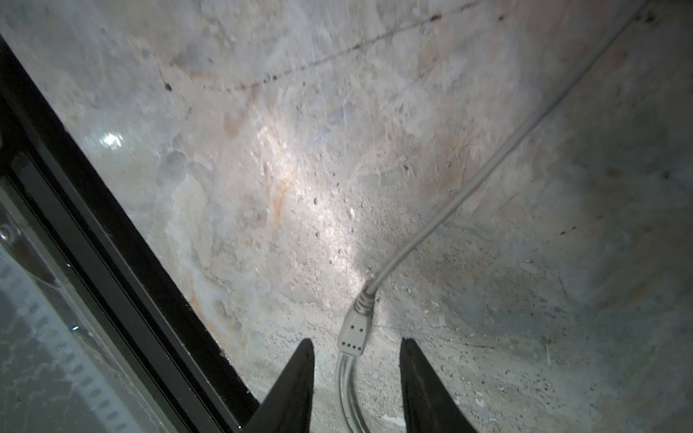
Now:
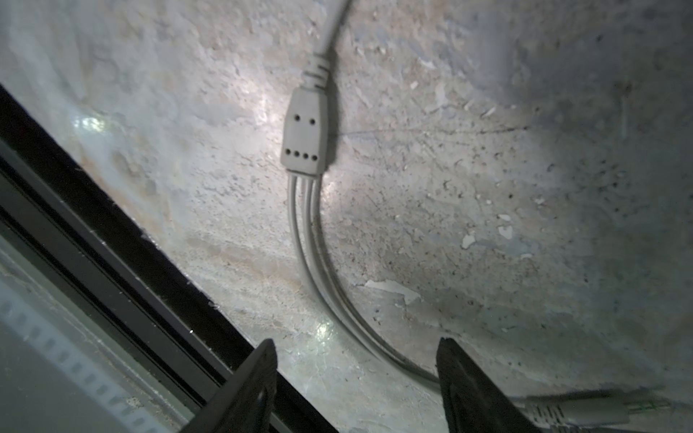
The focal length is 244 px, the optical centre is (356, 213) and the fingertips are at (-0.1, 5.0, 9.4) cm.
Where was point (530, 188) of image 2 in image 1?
[495, 380]
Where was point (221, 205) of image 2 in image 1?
[286, 347]
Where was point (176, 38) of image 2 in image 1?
[281, 253]
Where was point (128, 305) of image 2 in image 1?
[193, 399]
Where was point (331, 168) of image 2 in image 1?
[368, 344]
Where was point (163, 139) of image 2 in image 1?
[255, 301]
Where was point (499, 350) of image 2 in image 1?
out of view
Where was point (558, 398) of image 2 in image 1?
out of view
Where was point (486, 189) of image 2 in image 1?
[468, 375]
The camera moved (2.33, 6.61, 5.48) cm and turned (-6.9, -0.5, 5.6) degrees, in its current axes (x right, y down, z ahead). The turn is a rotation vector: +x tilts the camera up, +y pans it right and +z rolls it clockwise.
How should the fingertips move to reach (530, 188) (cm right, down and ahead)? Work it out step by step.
Match in image 1: (495, 380)
Lens distortion: small, but non-square pixels can throw off triangulation
Estimated depth ≈ 8.0 cm
Right of the camera = (x - centre x) * depth / focal length = (530 - 356) * 8.0 / 244 = 5.7 cm
Down from the camera = (y - centre y) * depth / focal length = (188 - 213) * 8.0 / 244 = -0.8 cm
Offset = (right, down, depth) - fingertips = (5.7, -0.8, 8.0) - (-0.1, 5.0, 9.4) = (5.8, -5.8, -1.4) cm
Would closing now pinch that exact spot? no
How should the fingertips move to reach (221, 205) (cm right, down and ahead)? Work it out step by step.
Match in image 1: (286, 347)
Lens distortion: small, but non-square pixels can throw off triangulation
Estimated depth ≈ 10.5 cm
Right of the camera = (x - centre x) * depth / focal length = (221 - 356) * 10.5 / 244 = -5.8 cm
Down from the camera = (y - centre y) * depth / focal length = (205 - 213) * 10.5 / 244 = -0.3 cm
Offset = (right, down, depth) - fingertips = (-5.8, -0.3, 10.5) - (-0.1, 5.0, 9.4) = (-5.7, -5.3, 1.1) cm
Would closing now pinch that exact spot? no
